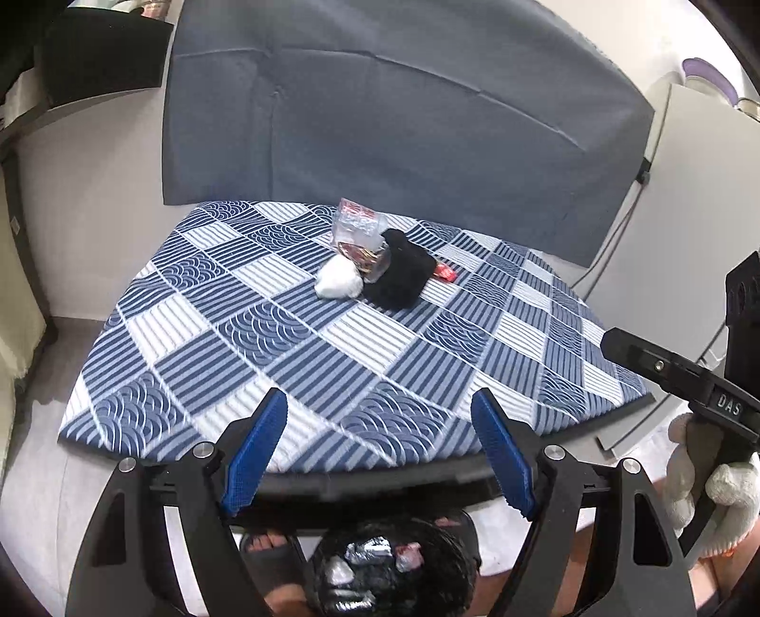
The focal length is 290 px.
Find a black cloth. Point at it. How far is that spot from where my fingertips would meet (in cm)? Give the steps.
Where the fingertips would meet: at (380, 393), depth ≈ 13.1 cm
Black cloth: at (397, 290), depth ≈ 32.2 cm
Forward = object depth − fingertip depth = 32.2 − 13.1 = 19.1 cm
Right of the fingertips ≈ 1.8 cm
Down from the fingertips ≈ -6.4 cm
Distance = √(forward² + right² + down²) = √(19.1² + 1.8² + (-6.4)²) = 20.2 cm
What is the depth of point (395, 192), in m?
0.534
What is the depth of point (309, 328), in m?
0.286
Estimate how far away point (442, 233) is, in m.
0.570
